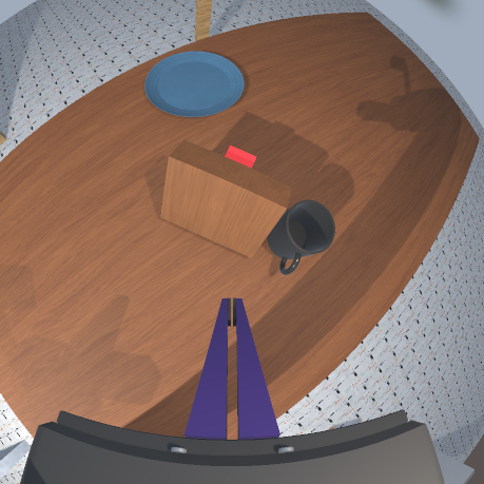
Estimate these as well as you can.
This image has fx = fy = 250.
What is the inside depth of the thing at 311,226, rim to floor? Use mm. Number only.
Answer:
99
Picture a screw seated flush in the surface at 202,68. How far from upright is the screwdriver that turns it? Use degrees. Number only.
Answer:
1
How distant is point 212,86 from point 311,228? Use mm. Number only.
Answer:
387
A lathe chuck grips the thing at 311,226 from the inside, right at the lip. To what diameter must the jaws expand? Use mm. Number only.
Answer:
76
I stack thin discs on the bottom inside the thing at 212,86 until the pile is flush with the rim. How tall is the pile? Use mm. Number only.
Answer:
14
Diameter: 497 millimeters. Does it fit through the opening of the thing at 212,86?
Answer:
nope
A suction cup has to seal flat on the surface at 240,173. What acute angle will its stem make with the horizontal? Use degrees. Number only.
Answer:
64
